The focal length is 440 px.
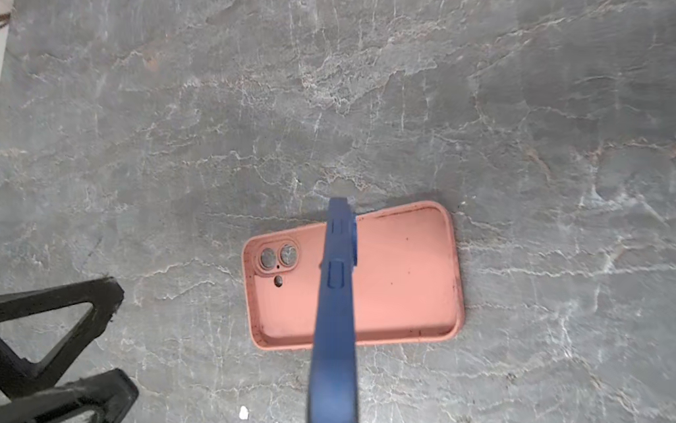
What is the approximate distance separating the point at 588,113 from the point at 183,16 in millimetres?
320

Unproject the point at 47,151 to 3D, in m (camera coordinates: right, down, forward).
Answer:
(-0.311, -0.059, 0.482)

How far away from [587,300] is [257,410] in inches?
8.79

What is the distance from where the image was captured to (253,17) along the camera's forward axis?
0.346 meters

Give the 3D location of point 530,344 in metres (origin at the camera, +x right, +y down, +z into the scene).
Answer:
(0.100, 0.065, 0.231)

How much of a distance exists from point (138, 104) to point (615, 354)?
400 mm

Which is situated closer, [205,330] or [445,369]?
[445,369]

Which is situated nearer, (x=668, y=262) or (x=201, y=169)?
(x=668, y=262)

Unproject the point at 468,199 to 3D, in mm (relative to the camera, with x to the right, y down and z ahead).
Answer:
(74, -6, 254)

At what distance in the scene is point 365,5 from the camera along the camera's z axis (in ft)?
0.979

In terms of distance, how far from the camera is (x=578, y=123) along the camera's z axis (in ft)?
0.754

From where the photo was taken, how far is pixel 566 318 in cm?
22.4

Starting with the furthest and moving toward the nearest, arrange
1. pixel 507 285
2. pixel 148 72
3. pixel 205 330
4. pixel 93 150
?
pixel 93 150 > pixel 148 72 > pixel 205 330 > pixel 507 285

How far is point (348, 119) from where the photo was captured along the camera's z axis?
29.7 centimetres

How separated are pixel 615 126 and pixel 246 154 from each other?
0.235 metres

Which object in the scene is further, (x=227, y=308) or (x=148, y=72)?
(x=148, y=72)

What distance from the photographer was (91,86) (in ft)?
1.467

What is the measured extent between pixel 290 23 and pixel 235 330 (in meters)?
0.213

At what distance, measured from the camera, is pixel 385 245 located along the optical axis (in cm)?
27.5

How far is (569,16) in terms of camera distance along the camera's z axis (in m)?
0.237

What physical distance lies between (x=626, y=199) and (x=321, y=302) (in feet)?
0.621

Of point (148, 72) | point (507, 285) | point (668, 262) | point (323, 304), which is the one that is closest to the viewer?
point (323, 304)

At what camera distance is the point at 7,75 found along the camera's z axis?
1.766ft
